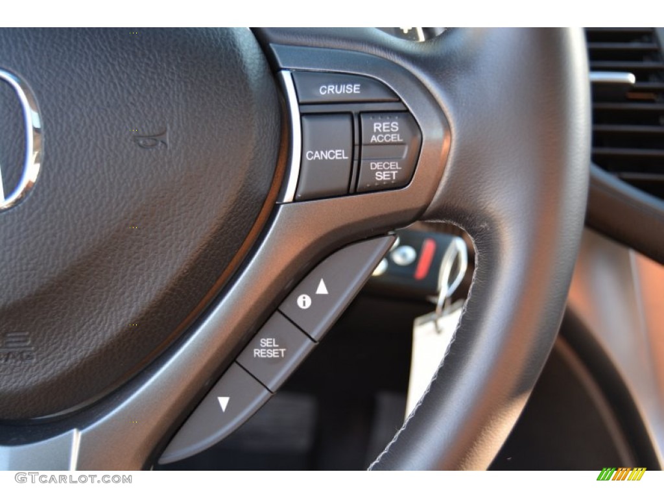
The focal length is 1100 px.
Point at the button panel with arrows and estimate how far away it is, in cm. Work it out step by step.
Position in the image: (279, 347)
Edges: (167, 463), (390, 236)
Span in the image = sqrt((390 - 167)^2 + (463 - 236)^2) = 318 px
Actual span ≈ 12.0 cm
Distance from the camera = focal length * actual span / span in the image = 1100 * 12.0 / 318 = 41.5 cm
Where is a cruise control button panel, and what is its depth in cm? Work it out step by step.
Position in the image: (351, 136)
Edges: (284, 76), (408, 184)
Span in the image = sqrt((408 - 284)^2 + (184 - 76)^2) = 164 px
Actual span ≈ 6.0 cm
Distance from the camera = focal length * actual span / span in the image = 1100 * 6.0 / 164 = 40.2 cm
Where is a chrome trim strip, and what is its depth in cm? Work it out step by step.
Position in the image: (293, 136)
Edges: (288, 71), (292, 201)
Span in the image = sqrt((292 - 288)^2 + (201 - 71)^2) = 130 px
Actual span ≈ 4.8 cm
Distance from the camera = focal length * actual span / span in the image = 1100 * 4.8 / 130 = 40.6 cm
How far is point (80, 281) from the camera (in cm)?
40.3
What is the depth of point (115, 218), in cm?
40.1
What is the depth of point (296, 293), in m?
0.42
